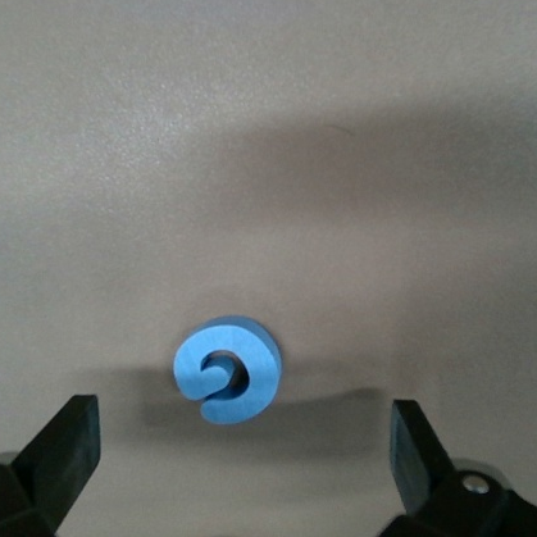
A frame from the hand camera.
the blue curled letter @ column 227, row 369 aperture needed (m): 0.033
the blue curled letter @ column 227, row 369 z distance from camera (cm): 15.3
